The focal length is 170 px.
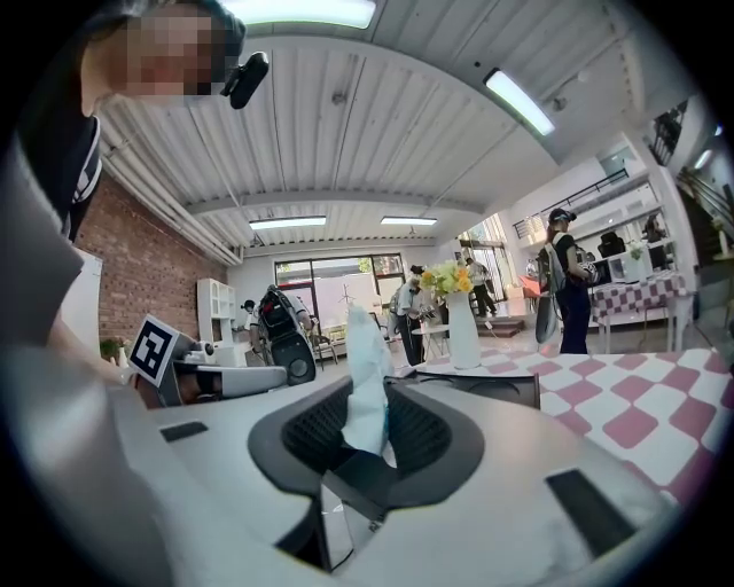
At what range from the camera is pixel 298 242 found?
410.1cm

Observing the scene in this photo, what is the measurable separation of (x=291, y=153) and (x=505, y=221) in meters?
6.08

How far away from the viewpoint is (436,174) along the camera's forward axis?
2.42 metres

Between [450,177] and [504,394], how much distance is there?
130.35 inches

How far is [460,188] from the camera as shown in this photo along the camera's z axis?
9.085ft

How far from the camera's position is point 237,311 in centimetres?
355.1

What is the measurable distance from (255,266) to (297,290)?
124.0cm

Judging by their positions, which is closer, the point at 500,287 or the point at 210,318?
the point at 210,318

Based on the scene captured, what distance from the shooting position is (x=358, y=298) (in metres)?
4.46

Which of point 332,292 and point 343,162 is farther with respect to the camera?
point 332,292

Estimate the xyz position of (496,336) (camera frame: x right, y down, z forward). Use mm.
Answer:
(2694, 996, 3053)

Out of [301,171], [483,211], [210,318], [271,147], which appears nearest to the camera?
[271,147]

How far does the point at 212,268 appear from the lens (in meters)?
2.95

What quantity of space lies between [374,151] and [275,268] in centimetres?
355.2

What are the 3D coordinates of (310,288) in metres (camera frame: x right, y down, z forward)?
(-1.437, -0.009, 4.304)

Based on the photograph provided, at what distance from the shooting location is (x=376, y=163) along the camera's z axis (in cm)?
209.3

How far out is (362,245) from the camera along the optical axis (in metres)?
4.51
